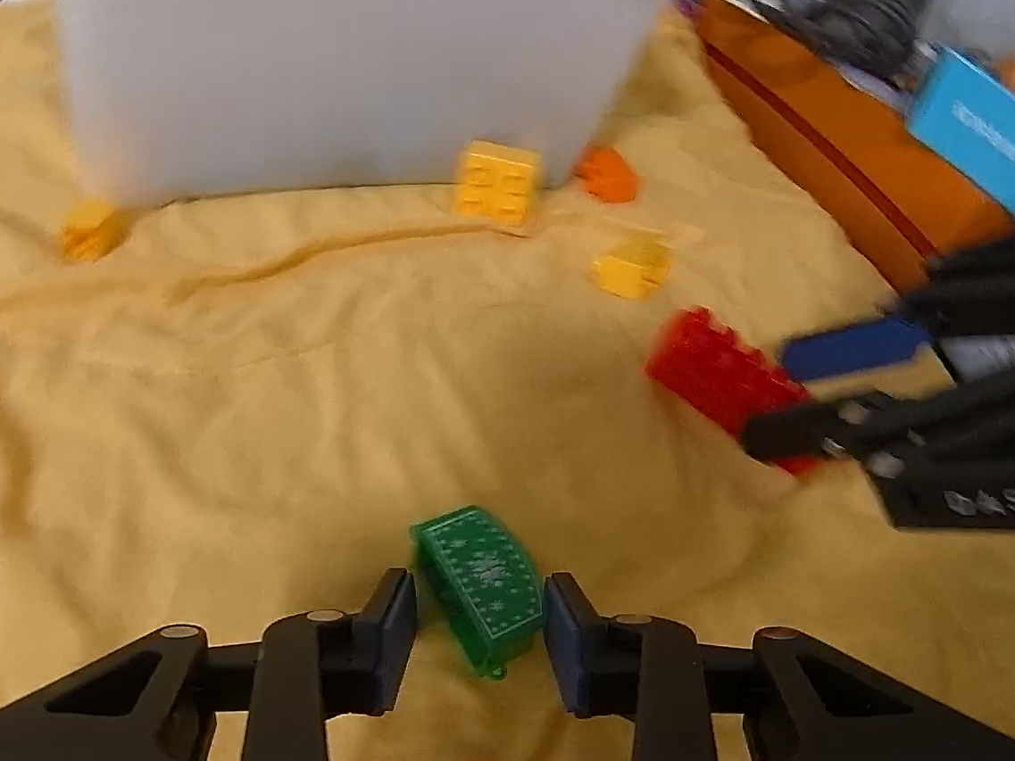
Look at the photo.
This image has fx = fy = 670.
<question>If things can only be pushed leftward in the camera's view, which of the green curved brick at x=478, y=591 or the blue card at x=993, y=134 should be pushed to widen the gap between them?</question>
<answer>the green curved brick</answer>
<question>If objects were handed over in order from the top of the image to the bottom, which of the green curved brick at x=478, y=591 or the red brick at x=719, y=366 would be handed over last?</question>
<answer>the green curved brick</answer>
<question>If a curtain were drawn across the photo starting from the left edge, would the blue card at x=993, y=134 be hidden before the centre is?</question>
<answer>no</answer>
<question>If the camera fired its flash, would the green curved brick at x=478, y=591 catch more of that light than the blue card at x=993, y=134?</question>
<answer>yes</answer>
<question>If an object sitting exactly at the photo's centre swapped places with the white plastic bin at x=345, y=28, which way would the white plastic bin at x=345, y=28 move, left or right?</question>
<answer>right</answer>
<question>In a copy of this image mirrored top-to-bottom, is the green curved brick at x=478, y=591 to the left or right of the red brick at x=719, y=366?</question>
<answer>left</answer>
